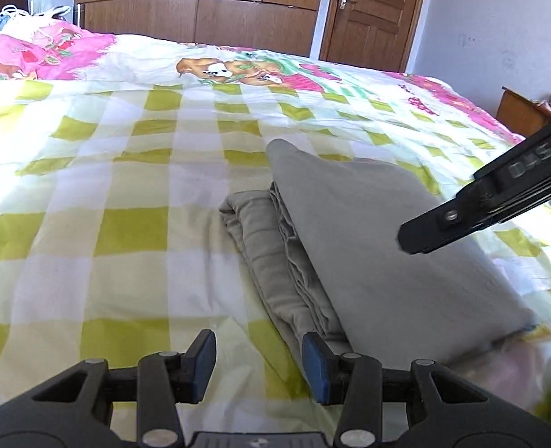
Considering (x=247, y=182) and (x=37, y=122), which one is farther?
(x=37, y=122)

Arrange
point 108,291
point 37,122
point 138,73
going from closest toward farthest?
point 108,291
point 37,122
point 138,73

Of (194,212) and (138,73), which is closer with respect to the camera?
(194,212)

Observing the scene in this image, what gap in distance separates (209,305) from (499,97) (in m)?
2.623

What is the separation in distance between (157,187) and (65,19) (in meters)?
1.588

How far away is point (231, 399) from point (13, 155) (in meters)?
0.360

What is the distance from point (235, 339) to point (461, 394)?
143 mm

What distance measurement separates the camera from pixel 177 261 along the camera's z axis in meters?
0.227

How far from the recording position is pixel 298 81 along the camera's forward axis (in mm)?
728

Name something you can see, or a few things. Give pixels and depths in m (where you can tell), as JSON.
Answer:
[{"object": "grey-green pants", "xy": [368, 236]}, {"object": "door", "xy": [373, 6], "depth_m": 2.493}, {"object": "checked bedspread", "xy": [146, 173], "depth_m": 0.295}]

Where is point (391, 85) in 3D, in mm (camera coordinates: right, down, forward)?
(355, -429, 926)

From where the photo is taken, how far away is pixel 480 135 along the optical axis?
0.699m

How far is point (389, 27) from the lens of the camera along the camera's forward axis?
2644 mm

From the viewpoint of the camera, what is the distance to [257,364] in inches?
7.27

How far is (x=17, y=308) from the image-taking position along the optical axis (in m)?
0.169

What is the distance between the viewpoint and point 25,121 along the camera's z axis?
340 mm

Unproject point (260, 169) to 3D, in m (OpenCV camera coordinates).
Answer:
(-0.014, -0.054, 0.332)

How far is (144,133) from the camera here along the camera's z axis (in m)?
0.389
